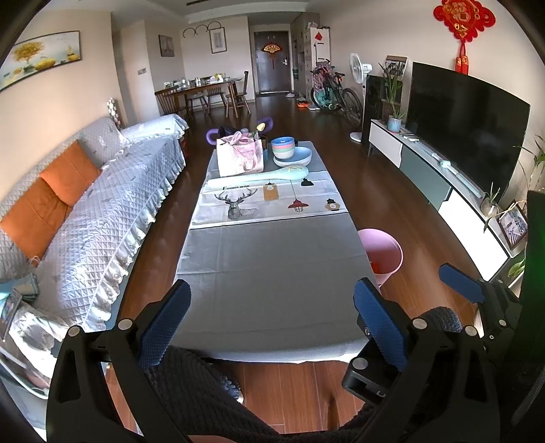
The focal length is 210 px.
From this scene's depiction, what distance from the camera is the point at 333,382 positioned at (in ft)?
2.029

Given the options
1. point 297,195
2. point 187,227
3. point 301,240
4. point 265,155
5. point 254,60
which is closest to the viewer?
point 301,240

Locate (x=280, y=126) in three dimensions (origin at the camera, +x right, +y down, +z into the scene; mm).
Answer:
(107, -1408, 2848)

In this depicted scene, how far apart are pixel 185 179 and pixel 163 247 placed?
0.851m

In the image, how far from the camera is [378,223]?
125.4 cm

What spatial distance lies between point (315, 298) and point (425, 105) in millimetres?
1600

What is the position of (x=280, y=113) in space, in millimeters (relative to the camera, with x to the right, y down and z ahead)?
(130, -1922, 3372)

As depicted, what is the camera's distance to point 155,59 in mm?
2318

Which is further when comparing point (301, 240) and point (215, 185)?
point (215, 185)

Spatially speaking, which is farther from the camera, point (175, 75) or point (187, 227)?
point (175, 75)

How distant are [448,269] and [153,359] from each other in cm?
23.0

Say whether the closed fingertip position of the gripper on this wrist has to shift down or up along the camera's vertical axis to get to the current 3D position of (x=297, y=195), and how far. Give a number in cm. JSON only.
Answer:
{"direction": "up", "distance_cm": 14.4}

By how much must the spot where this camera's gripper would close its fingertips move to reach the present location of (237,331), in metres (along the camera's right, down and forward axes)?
(-0.085, 0.227, 0.320)

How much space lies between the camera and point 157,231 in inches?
51.75

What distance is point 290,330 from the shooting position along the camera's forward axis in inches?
17.68

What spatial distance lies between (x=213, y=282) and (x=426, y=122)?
1727 millimetres

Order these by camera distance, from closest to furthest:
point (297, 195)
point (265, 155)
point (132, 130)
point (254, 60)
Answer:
point (297, 195)
point (265, 155)
point (132, 130)
point (254, 60)

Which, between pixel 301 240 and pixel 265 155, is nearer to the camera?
pixel 301 240

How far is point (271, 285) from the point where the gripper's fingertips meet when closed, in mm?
434

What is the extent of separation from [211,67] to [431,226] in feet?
16.384

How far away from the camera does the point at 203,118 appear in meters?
3.645

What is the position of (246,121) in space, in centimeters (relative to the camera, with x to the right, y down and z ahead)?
(-44.4, -167.4, 318.1)

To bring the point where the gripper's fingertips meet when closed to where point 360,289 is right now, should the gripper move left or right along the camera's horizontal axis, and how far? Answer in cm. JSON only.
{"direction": "right", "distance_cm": 5.5}

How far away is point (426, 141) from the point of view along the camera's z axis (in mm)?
1208

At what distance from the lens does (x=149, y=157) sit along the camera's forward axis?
1.310 metres

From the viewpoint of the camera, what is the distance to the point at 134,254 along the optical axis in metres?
1.030

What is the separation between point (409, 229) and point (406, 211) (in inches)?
7.47
